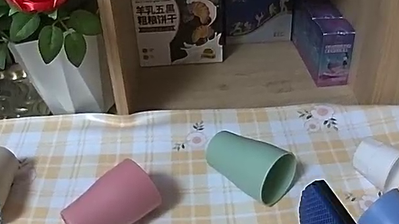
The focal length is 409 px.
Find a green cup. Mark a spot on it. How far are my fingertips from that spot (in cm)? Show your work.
Where the fingertips would meet: pixel (149, 197), depth ~ 12.9 cm
Green cup: pixel (252, 166), depth ~ 47.1 cm
Forward = object depth - fingertip depth = 47.1 - 12.9 = 34.2 cm
Right of the fingertips ~ 12.6 cm
Down from the fingertips ~ 6.2 cm
Total distance = sqrt(forward**2 + right**2 + down**2) = sqrt(34.2**2 + 12.6**2 + 6.2**2) = 37.0 cm
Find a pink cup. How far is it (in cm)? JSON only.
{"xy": [110, 202], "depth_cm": 45.2}
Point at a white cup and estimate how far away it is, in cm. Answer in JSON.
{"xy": [383, 161], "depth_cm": 45.2}
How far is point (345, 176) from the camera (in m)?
0.506
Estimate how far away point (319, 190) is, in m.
0.105
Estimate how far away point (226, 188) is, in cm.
52.0
